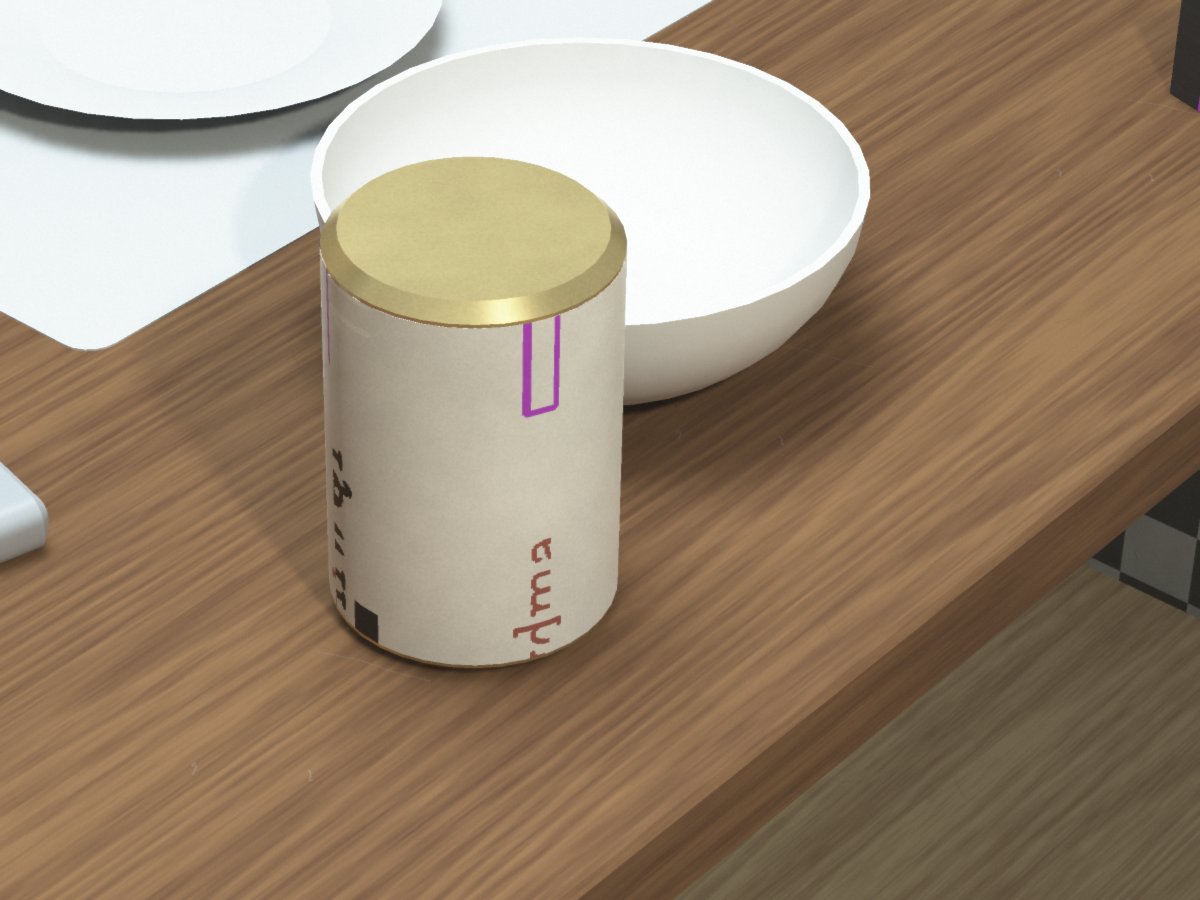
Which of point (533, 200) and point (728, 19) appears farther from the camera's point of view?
point (728, 19)

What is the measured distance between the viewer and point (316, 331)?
1024 millimetres

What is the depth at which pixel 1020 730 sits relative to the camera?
2.292 meters

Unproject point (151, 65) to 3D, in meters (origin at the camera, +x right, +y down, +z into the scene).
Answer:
(-0.142, -0.122, 1.138)

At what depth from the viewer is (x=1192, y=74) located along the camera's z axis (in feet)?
3.717

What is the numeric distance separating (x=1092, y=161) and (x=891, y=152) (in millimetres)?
62

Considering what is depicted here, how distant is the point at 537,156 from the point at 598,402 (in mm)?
210

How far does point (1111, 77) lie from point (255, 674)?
0.400m

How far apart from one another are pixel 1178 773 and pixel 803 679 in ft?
4.607

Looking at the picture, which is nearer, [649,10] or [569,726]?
[569,726]

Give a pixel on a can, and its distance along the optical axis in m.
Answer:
[473, 410], 0.849 m

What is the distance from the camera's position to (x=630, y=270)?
1.046 metres

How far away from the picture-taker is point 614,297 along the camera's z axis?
858mm

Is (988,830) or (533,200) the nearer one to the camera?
(533,200)

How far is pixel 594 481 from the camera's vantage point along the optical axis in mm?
880

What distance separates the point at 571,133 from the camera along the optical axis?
106.5cm

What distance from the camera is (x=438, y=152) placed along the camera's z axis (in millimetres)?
1051

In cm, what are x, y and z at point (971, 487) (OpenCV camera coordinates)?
(10.0, 1.0, 96.8)
